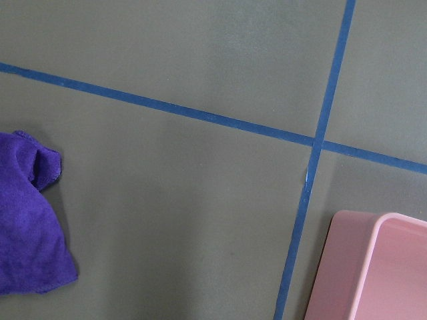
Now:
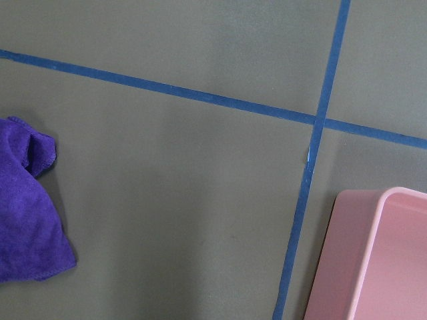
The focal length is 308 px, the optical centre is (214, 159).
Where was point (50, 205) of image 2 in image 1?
[54, 219]
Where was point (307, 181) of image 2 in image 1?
[305, 200]
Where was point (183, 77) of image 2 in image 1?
[187, 97]
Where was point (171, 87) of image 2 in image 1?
[176, 106]
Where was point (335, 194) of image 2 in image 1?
[332, 214]
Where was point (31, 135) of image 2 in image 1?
[38, 150]
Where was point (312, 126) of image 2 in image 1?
[311, 147]
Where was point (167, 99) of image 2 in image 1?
[171, 117]
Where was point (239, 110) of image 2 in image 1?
[241, 130]
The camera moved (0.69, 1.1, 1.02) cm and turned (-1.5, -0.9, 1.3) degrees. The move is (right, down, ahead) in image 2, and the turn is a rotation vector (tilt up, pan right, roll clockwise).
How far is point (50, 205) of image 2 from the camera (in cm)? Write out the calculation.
In image 1: (54, 219)
Lens distortion: small
With the camera's turn undone = (54, 219) rotated by (1.5, 0.9, -1.3) degrees = (62, 214)
Disparity in x = 62 − 50 = 12 px
Pixels from centre = 62 − 214 = -152 px
Depth = (focal length × move right − pixels from centre × move ahead) / disparity = (308 × 0.69 − (-152) × 1.02) / 12 = (212.52 − (-155.04)) / 12 = 367.56 / 12 = 30.6 cm
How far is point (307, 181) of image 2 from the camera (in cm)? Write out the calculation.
In image 1: (305, 200)
Lens distortion: small
With the camera's turn undone = (305, 200) rotated by (1.5, 0.9, -1.3) degrees = (311, 190)
Disparity in y = 190 − 181 = 9 px, too small to triangulate
Estimated depth ≈ 32.3 cm
